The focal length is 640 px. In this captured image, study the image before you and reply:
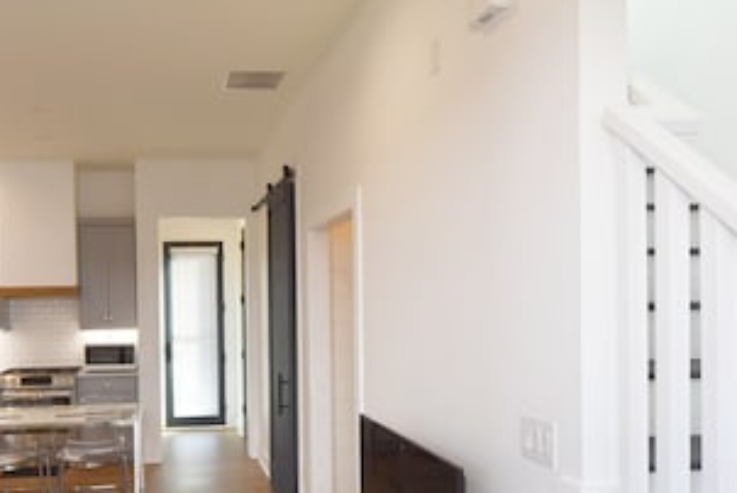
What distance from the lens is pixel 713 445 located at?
1.38m

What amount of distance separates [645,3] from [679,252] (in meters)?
1.99

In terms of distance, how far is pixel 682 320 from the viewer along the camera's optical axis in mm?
1518

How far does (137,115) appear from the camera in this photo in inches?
193

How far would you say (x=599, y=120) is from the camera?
1746 mm

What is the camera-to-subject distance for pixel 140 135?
214 inches

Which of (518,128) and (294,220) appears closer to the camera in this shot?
(518,128)

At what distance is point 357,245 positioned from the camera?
11.1 feet

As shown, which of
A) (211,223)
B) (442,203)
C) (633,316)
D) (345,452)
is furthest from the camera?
(211,223)

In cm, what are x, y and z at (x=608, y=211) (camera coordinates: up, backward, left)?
(7, -174, -55)

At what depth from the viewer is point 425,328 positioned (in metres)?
2.58

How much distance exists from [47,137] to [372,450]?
14.0 ft

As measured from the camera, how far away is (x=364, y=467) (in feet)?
8.95

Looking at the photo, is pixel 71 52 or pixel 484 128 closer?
pixel 484 128

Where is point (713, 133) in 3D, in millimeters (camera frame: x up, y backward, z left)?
(423, -2996, -1317)

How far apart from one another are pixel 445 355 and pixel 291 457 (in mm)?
2824

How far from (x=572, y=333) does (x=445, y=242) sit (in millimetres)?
757

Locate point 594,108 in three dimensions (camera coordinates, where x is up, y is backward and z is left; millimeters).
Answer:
(318, -1750, -512)

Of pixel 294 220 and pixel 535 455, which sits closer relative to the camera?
pixel 535 455

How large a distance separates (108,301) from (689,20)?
5.30 metres

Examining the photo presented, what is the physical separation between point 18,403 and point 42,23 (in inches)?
149

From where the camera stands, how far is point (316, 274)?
4.40 meters

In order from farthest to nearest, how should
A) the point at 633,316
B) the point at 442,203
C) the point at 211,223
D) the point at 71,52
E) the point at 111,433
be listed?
the point at 211,223, the point at 111,433, the point at 71,52, the point at 442,203, the point at 633,316
